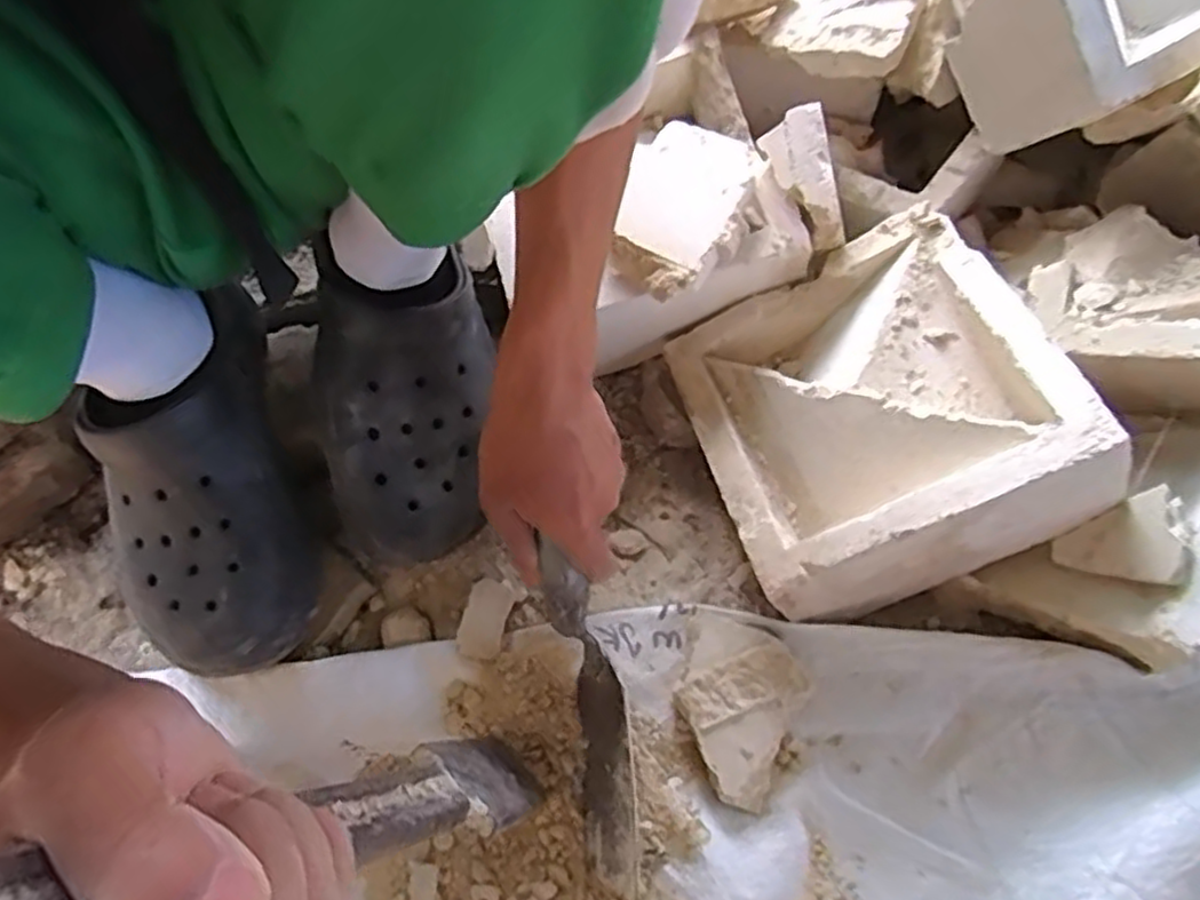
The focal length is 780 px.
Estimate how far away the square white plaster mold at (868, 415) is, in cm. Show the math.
Edges: (752, 571), (1102, 396)
Actual size ≈ 24.7 cm
Apparent size = sqrt((1102 - 752)^2 + (571 - 396)^2) = 391 px
Depth = focal length * actual size / apparent size = 780 * 24.7 / 391 = 49.3 cm
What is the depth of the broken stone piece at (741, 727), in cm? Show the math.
Edges: (694, 668), (760, 813)
Actual size ≈ 9.4 cm
Apparent size = sqrt((760 - 694)^2 + (813 - 668)^2) = 159 px
Depth = focal length * actual size / apparent size = 780 * 9.4 / 159 = 46.1 cm
